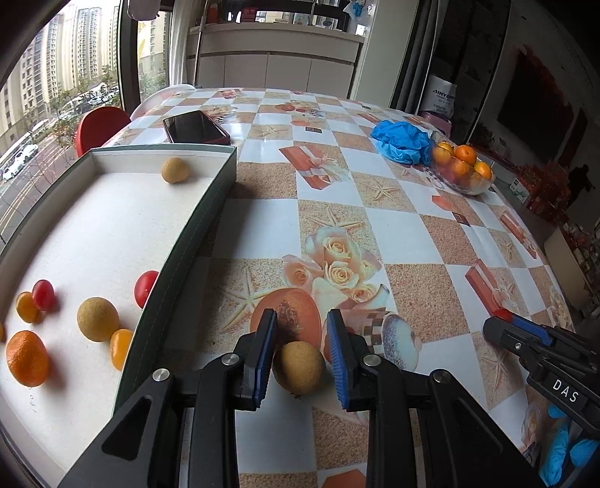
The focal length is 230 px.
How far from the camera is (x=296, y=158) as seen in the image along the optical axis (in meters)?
0.25

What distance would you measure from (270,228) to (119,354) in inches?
5.32

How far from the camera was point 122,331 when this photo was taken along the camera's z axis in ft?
0.30

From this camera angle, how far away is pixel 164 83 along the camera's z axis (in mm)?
1072

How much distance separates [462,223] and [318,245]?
19.3 centimetres

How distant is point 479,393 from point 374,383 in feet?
0.40

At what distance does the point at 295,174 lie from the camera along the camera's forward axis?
8.97 inches

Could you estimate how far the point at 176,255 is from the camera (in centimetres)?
11.6

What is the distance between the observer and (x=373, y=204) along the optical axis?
0.22m

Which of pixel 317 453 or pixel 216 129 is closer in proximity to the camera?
pixel 317 453

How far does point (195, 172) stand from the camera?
19.8 cm

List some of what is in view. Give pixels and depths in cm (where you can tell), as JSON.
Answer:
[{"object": "shallow green box", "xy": [195, 233], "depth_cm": 13.9}, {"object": "red chair", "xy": [101, 128]}, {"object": "dark phone", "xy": [195, 128], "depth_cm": 26.8}, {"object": "round tan fruit", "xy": [298, 368], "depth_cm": 9.3}]

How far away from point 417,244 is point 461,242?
0.07 metres

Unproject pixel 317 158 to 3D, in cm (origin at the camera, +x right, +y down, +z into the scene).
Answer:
(1.7, -11.6, 25.7)

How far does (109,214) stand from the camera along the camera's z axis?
0.15m

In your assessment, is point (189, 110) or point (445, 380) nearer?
point (445, 380)

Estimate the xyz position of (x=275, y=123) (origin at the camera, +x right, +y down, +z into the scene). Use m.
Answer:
(-0.043, -0.210, 0.322)

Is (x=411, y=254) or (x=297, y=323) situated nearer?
(x=297, y=323)
